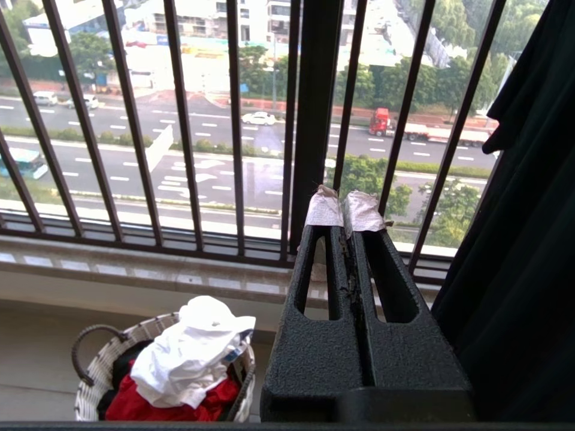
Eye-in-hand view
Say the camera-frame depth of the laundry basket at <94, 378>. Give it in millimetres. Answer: 917
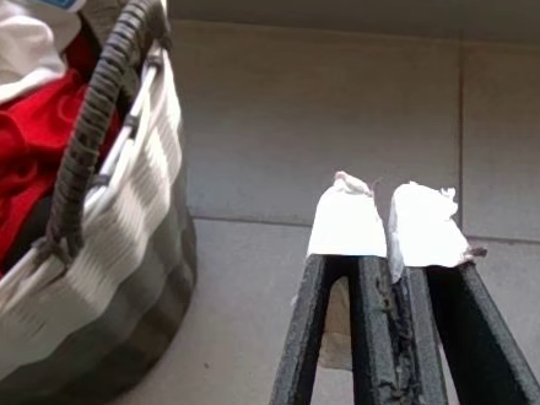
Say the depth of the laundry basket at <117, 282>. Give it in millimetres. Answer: 506
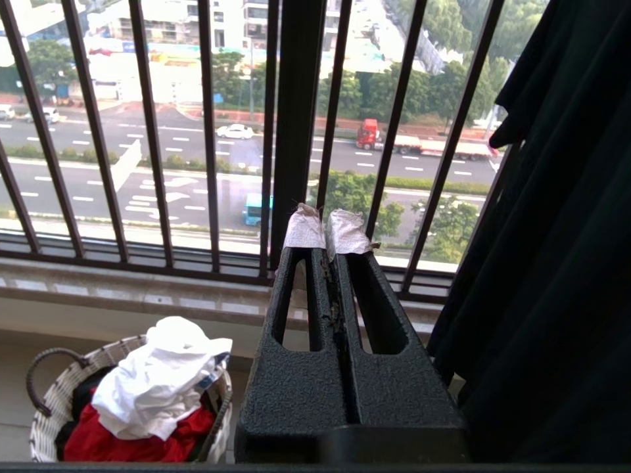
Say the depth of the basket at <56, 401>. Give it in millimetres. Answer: 850
